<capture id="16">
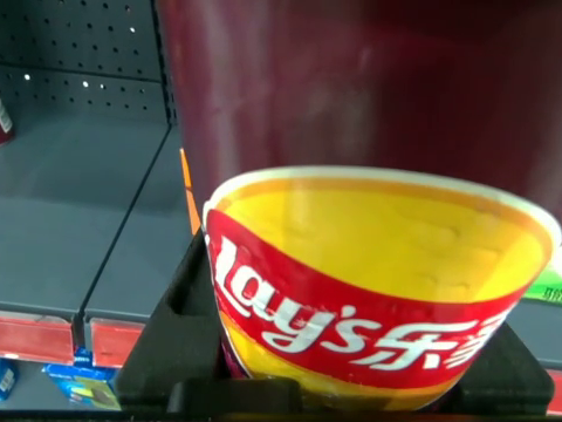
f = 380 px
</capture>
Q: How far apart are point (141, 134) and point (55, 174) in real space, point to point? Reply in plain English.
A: Between point (141, 134) and point (55, 174), the distance is 10.3 centimetres.
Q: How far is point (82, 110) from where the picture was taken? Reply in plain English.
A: From the lens, point (82, 110) is about 47.8 centimetres away.
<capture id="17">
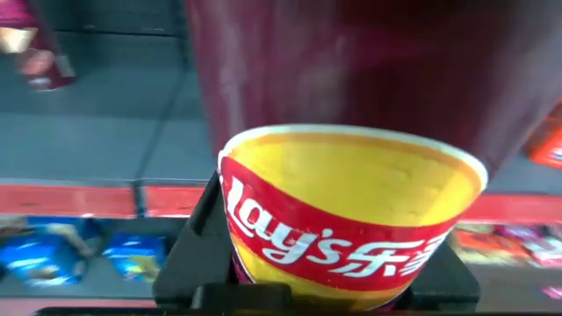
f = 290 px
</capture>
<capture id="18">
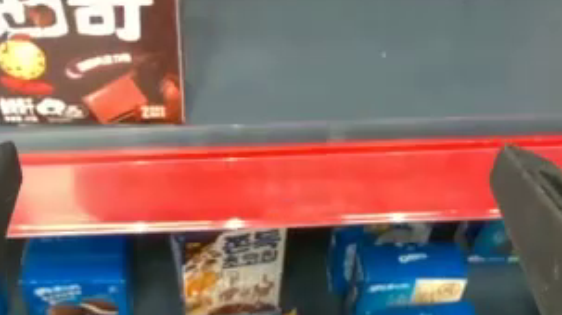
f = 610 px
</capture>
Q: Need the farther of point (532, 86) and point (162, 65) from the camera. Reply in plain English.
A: Of point (532, 86) and point (162, 65), the more distant from the viewpoint is point (532, 86).
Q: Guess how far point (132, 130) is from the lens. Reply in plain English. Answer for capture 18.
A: Relative to the camera, point (132, 130) sits at a depth of 28.5 centimetres.
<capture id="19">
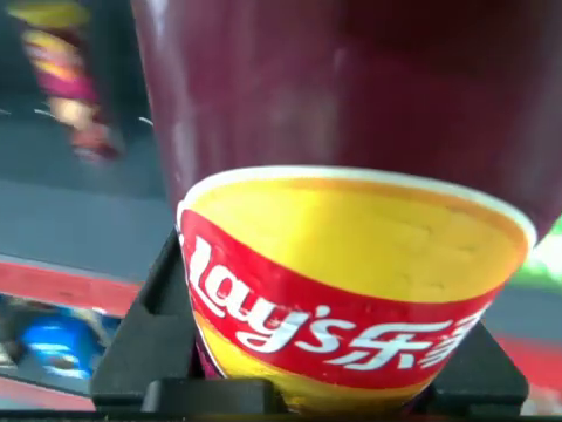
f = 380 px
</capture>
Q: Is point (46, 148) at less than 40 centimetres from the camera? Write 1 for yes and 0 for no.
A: 0
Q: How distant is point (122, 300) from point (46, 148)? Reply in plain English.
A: A string stretched from point (46, 148) to point (122, 300) would measure 31.3 centimetres.
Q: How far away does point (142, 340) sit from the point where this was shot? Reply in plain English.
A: The distance from the camera to point (142, 340) comes out to 7.5 centimetres.
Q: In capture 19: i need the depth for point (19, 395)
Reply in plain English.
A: The photo places point (19, 395) at a depth of 78.0 centimetres.
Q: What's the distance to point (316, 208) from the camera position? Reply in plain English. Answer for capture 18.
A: Point (316, 208) has a depth from the camera of 29.8 centimetres.
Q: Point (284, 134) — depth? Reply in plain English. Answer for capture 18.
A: By my estimate, point (284, 134) is 29.0 centimetres from the camera.
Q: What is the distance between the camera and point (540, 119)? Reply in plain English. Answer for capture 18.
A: Point (540, 119) lies at roughly 29.9 centimetres from the camera.
